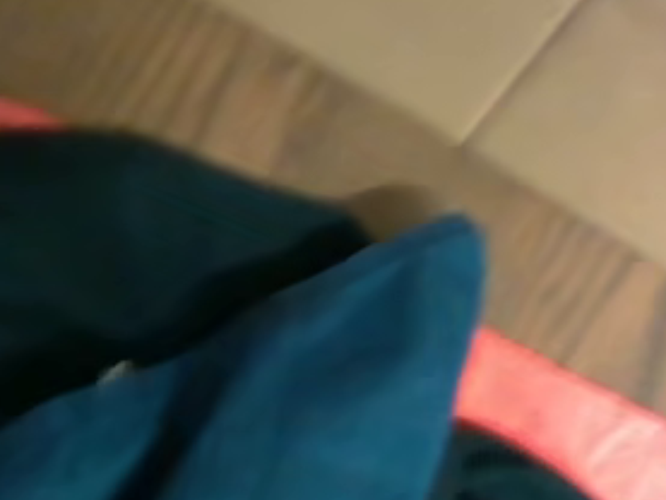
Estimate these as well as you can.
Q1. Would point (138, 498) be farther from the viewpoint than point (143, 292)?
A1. nope

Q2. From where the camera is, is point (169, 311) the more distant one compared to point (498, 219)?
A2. nope

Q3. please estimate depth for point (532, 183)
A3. around 39.9 cm

